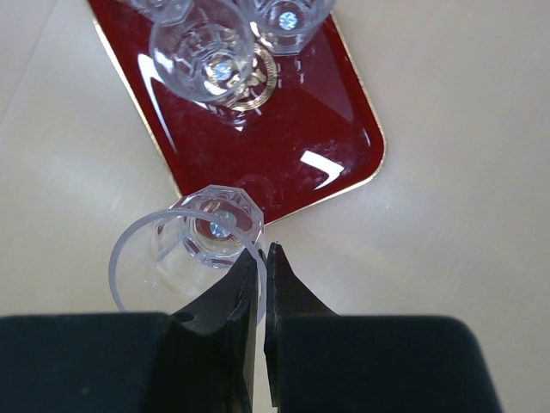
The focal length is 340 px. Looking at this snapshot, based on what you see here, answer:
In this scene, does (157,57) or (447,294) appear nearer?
(157,57)

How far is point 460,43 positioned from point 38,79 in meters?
0.35

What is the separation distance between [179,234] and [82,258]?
0.16m

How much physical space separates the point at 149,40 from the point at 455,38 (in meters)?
0.24

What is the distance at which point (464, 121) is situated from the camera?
0.905ft

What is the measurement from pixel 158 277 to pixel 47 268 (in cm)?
15.9

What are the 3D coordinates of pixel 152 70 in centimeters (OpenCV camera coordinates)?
(-10.0, -11.2, 27.2)

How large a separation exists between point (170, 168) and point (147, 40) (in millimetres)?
104

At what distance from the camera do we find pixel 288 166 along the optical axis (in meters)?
0.28

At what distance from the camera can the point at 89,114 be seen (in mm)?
282

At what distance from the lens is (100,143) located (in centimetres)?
28.4

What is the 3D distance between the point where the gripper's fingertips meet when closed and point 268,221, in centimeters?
13.1

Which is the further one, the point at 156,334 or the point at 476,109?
the point at 476,109

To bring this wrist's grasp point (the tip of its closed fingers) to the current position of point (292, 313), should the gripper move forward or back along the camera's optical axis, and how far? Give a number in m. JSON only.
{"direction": "back", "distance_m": 0.073}

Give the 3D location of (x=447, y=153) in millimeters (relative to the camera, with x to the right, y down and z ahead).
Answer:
(141, -46, 279)

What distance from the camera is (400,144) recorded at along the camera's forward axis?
0.916 feet

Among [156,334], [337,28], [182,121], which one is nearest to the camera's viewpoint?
[156,334]

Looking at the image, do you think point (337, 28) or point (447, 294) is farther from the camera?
point (447, 294)

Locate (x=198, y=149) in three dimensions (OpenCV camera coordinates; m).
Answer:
(-0.065, -0.049, 0.280)

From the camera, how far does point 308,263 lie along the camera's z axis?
0.29m

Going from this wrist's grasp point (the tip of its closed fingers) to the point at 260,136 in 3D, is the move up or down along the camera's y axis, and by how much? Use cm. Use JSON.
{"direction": "up", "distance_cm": 7.9}

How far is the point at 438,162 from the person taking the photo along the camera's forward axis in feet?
0.92

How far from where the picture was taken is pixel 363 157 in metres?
0.28

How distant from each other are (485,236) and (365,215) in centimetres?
10.5

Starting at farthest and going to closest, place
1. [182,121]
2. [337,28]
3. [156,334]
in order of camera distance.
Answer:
[182,121] → [337,28] → [156,334]

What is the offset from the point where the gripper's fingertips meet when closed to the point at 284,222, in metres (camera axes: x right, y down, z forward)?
(0.011, -0.008, 0.140)

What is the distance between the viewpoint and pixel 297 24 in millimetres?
259
